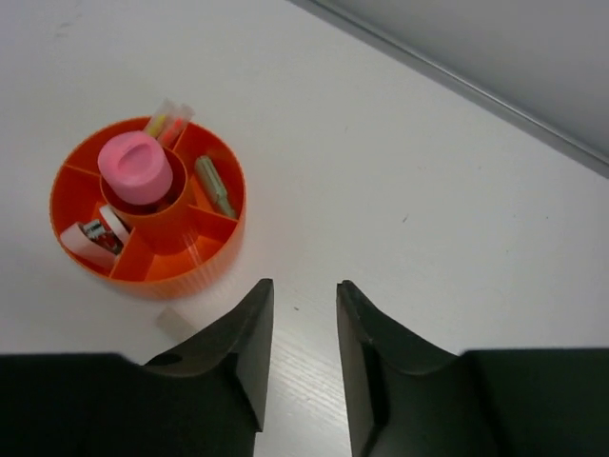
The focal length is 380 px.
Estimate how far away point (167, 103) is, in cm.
43.4
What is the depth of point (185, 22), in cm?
48.2
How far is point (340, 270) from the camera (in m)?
0.398
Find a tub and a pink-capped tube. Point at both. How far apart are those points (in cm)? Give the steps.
Tub: at (195, 274), depth ≈ 28.8 cm
Pink-capped tube: at (136, 168), depth ≈ 24.1 cm
Gap in the image plane ≈ 7.8 cm
Depth gap = 28.8 − 24.1 = 4.7 cm
Distance = √(gap in the image plane² + depth gap²) = √(7.8² + 4.7²) = 9.1 cm
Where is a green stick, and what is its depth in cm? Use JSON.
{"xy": [215, 186], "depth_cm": 35.0}
